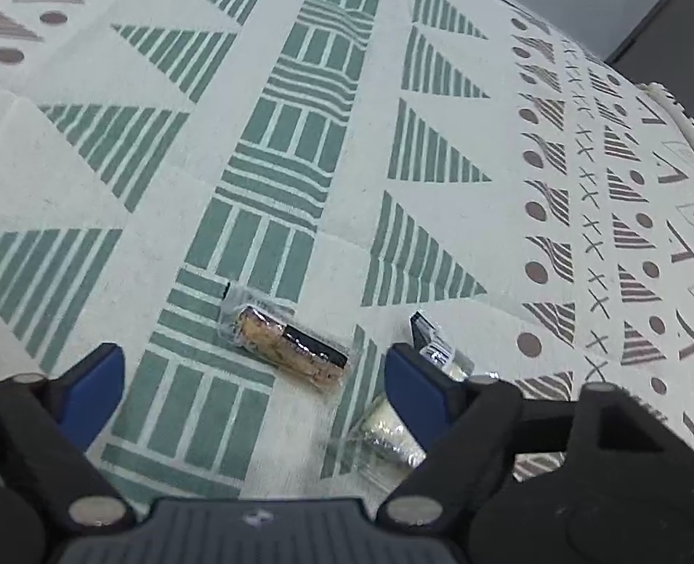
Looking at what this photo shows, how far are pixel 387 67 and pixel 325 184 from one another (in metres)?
0.116

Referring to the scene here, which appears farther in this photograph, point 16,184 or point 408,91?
point 408,91

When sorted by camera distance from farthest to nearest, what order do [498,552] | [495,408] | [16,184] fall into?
[16,184]
[495,408]
[498,552]

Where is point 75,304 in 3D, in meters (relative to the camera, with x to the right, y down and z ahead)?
(-0.104, 0.011, 0.191)

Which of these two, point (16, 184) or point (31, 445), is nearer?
point (31, 445)

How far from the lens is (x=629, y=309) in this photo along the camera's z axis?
0.326 metres

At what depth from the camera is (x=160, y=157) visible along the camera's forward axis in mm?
237

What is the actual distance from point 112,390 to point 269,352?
0.297ft

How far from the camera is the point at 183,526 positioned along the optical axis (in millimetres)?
58

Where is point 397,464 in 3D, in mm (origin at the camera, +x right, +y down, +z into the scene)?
(23, 76, 217)

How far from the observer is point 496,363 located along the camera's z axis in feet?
0.878

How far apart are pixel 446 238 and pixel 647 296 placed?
6.75 inches

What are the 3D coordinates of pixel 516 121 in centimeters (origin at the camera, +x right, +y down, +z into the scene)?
(12.4, -11.1, 36.3)

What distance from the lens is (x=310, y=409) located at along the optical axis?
0.706 feet

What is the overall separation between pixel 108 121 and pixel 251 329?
12.4 centimetres

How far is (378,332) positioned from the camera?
0.806 ft

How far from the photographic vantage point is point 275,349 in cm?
20.9

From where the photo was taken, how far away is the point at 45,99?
0.727 ft

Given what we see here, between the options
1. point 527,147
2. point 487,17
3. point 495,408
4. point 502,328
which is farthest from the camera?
point 487,17

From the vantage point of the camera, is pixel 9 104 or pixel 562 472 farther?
pixel 9 104

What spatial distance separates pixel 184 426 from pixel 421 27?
32.4 cm

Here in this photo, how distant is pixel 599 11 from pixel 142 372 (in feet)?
5.004

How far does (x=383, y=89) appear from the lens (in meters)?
0.322
